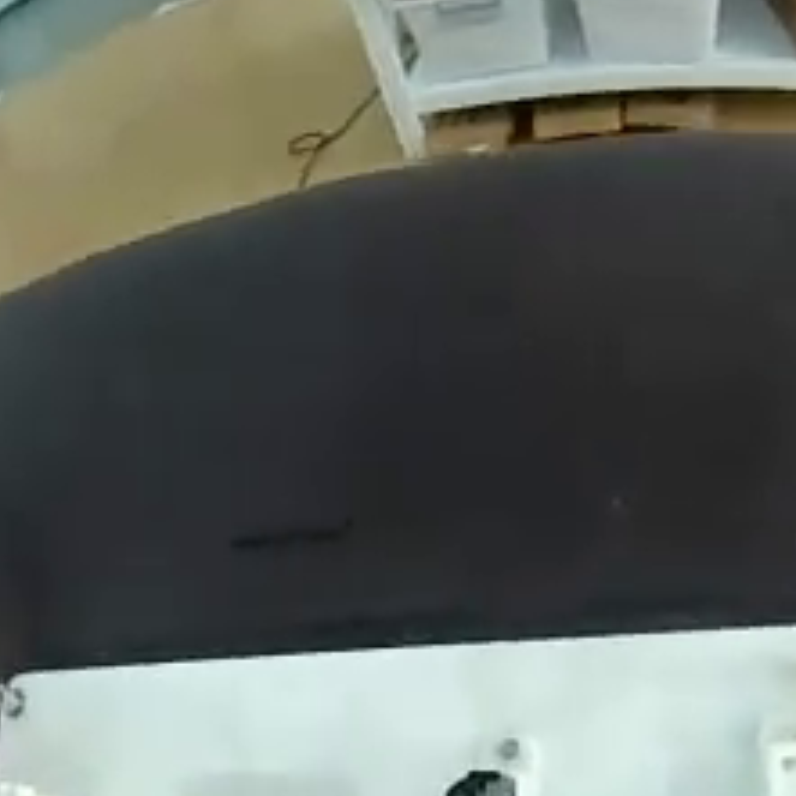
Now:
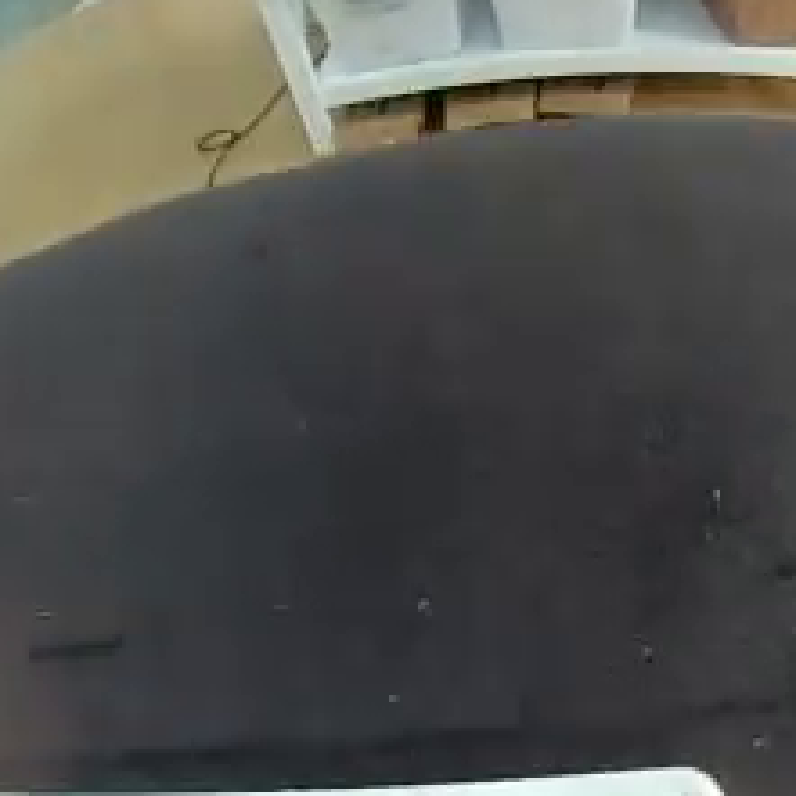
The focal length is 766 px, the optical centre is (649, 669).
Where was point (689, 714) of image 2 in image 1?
out of view
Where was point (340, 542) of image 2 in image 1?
[537, 449]
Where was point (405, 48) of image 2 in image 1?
[495, 59]
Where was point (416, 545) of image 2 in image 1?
[604, 454]
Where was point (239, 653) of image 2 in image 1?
[443, 536]
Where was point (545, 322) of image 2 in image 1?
[703, 288]
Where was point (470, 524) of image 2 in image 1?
[649, 439]
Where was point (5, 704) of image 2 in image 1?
[194, 585]
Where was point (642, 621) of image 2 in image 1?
[794, 519]
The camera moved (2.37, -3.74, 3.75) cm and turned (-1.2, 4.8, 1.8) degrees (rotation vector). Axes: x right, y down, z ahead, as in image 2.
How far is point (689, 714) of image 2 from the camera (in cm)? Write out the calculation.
In image 1: out of view, so can't triangulate
Depth ≈ 17.4 cm
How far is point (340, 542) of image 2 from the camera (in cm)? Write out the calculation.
In image 1: (537, 449)
Lens distortion: too large to triangulate
Depth ≈ 18.1 cm
